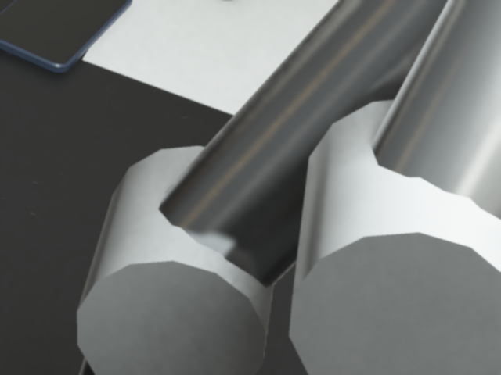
Seen from the camera, of the point at column 45, row 65 and the point at column 186, row 275 the further one is the point at column 45, row 65.
Measured from the camera, the point at column 30, row 258 is 100.1 centimeters away.
The additional distance from the camera to the point at column 143, row 140, beyond the point at column 284, row 198, is 48.5 centimeters.
Measured in 3D, the distance from the point at column 143, row 140 to the point at column 30, row 258 is 17.7 centimeters.
